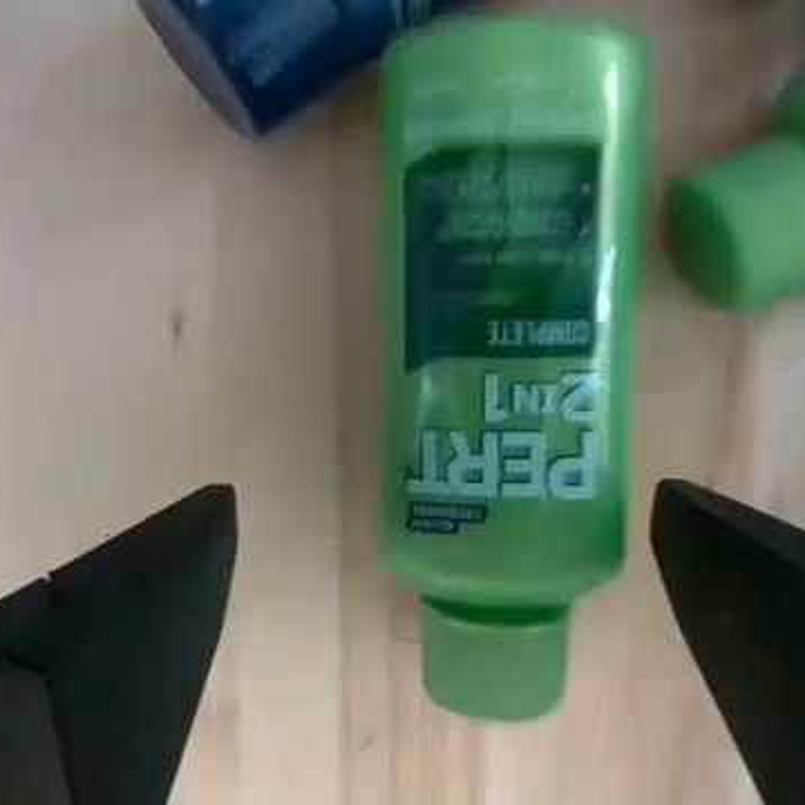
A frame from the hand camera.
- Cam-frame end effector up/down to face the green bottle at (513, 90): Up.
